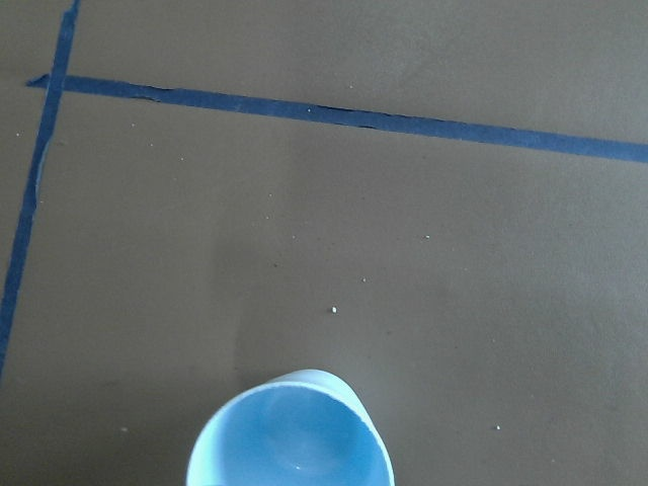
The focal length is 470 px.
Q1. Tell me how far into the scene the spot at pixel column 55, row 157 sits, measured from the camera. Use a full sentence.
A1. Seen from the camera, the spot at pixel column 55, row 157 lies at a depth of 277 millimetres.

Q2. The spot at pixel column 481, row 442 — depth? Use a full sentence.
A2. From the lens, the spot at pixel column 481, row 442 is about 248 millimetres away.

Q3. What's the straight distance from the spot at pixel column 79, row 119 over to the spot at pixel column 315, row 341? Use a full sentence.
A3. The 3D distance between the spot at pixel column 79, row 119 and the spot at pixel column 315, row 341 comes to 191 millimetres.

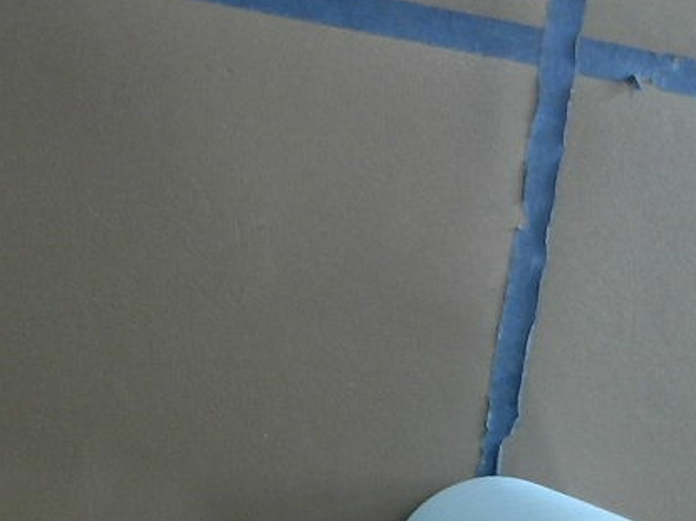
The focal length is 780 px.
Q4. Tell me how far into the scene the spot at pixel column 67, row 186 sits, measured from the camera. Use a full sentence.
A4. Seen from the camera, the spot at pixel column 67, row 186 lies at a depth of 189 millimetres.

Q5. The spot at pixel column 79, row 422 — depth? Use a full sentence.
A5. From the lens, the spot at pixel column 79, row 422 is about 189 millimetres away.

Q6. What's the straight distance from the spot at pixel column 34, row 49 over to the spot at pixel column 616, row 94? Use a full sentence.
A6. The 3D distance between the spot at pixel column 34, row 49 and the spot at pixel column 616, row 94 comes to 147 millimetres.

